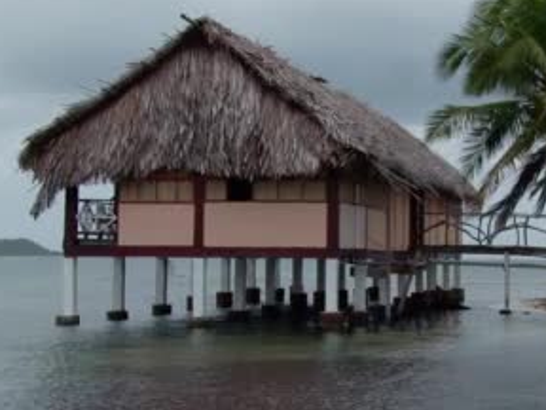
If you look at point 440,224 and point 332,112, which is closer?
point 332,112

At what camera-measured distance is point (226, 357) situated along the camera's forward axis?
18.4 metres

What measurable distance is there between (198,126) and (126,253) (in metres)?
2.91

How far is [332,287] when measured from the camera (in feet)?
72.1

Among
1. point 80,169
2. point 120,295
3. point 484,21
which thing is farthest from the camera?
point 120,295

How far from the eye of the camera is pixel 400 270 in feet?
84.4

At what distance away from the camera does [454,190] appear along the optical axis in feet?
93.0

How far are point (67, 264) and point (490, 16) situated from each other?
986 centimetres

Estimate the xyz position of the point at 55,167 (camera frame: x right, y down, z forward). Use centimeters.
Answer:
(-401, -69, 2225)

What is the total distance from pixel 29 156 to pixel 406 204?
860 centimetres

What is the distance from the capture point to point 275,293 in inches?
1208

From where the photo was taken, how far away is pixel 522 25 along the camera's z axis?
18.2m

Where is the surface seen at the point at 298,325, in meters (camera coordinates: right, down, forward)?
(0.53, 2.50, 24.53)

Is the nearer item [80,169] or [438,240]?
[80,169]

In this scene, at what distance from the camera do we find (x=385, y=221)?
24.8m

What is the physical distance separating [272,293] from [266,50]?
840cm

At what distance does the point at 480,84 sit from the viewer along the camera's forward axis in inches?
722

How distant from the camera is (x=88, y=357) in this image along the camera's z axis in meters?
19.2

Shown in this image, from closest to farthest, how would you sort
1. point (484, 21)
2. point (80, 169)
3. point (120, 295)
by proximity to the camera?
1. point (484, 21)
2. point (80, 169)
3. point (120, 295)

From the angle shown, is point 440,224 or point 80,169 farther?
point 440,224

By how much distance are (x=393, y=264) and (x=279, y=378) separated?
29.5ft

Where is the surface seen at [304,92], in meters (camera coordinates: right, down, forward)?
(0.57, -2.05, 21.36)

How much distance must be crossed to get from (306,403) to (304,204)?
818cm
